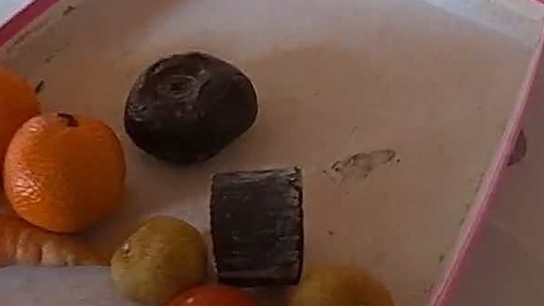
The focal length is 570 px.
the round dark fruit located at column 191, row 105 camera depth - 18.2cm
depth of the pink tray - 22.1cm
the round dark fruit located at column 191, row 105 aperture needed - 4.3cm
